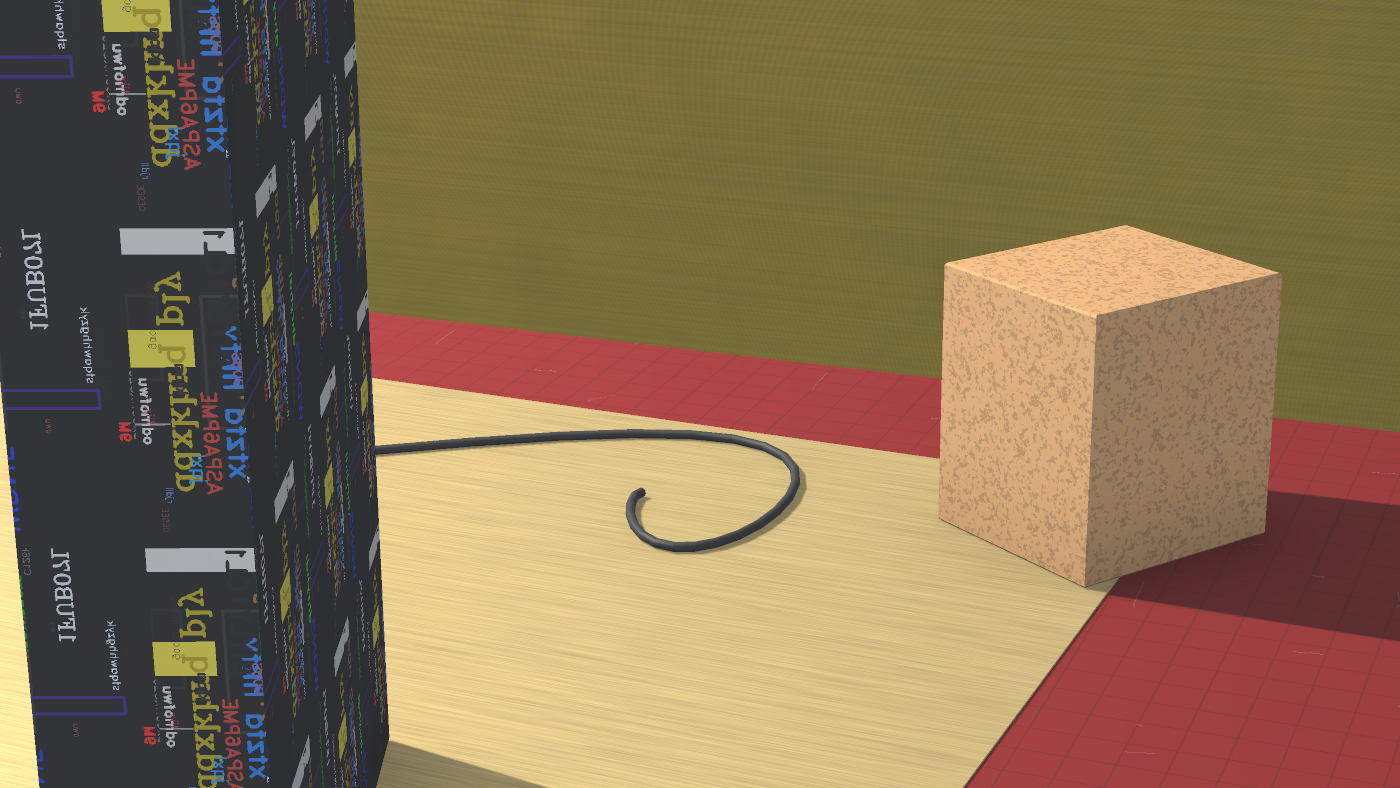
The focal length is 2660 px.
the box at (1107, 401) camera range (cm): 91.0
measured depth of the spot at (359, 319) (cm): 75.6
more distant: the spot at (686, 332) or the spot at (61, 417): spot at (686, 332)
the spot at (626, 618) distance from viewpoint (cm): 90.7
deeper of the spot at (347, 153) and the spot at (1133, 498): spot at (1133, 498)
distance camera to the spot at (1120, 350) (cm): 90.7
